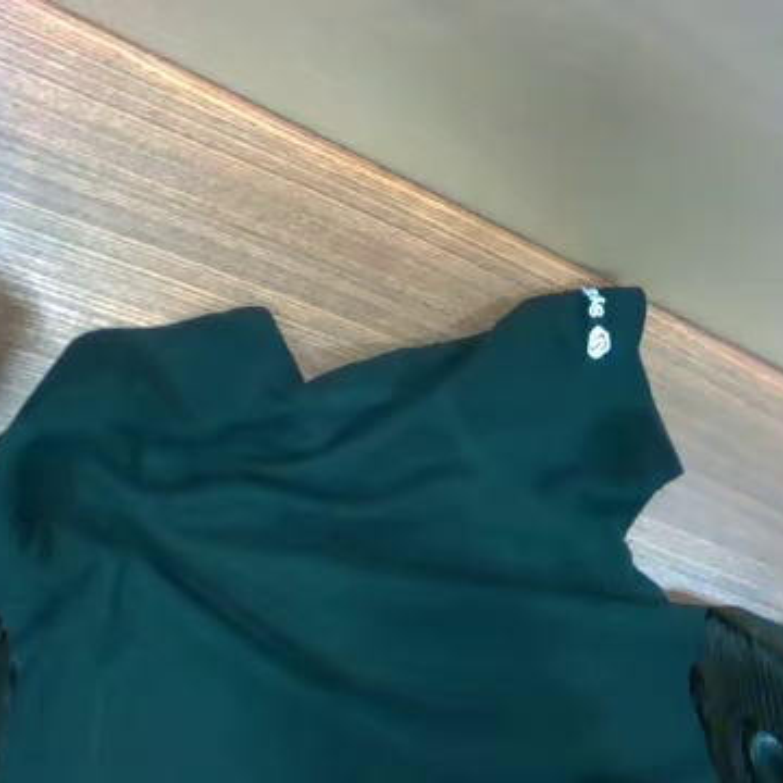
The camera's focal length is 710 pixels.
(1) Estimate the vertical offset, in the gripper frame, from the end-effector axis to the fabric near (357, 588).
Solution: 7.1 in down
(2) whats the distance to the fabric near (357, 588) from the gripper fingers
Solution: 11.0 in
